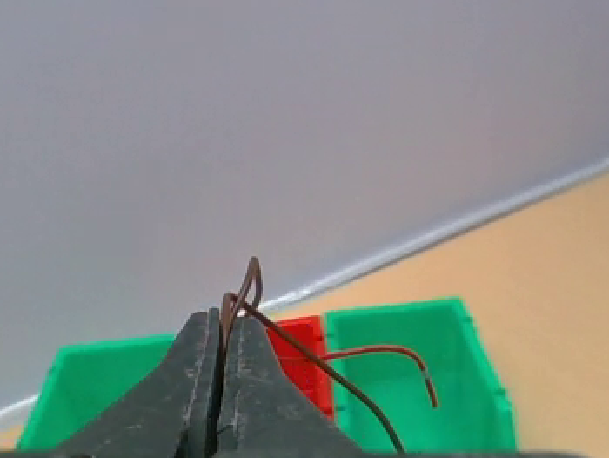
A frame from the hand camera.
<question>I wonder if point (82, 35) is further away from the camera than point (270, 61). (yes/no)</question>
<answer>no</answer>
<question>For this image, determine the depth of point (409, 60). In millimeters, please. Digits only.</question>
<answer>755</answer>
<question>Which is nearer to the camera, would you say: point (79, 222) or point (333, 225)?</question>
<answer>point (79, 222)</answer>
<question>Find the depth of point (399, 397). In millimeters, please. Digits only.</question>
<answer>601</answer>
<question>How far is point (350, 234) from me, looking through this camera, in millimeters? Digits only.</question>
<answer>807</answer>
